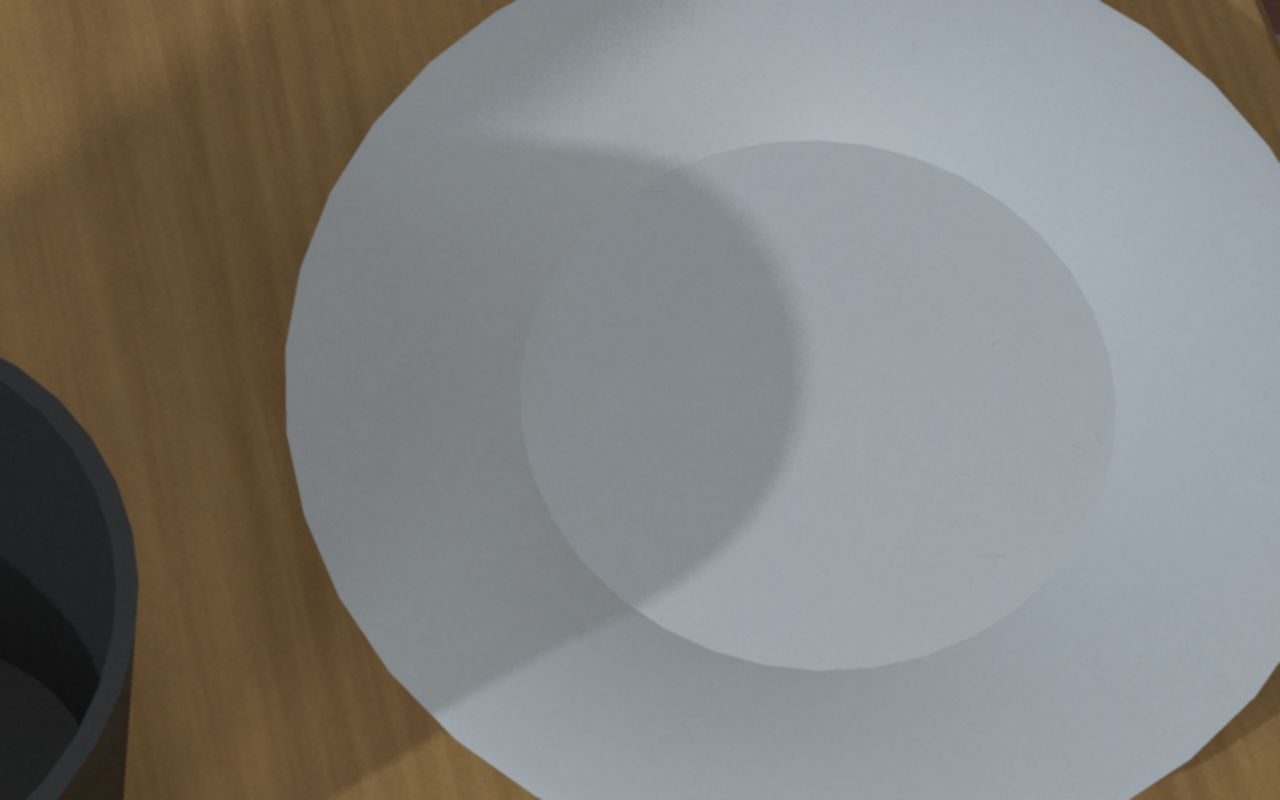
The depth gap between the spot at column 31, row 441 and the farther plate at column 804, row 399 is 8.3 centimeters.
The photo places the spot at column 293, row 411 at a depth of 51.0 centimeters.
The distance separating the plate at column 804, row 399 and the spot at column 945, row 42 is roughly 7.1 centimeters.
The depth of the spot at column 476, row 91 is 54.0 centimeters.
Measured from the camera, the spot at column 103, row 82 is 55.6 centimeters away.
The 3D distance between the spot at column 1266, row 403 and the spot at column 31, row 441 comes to 20.1 centimeters.
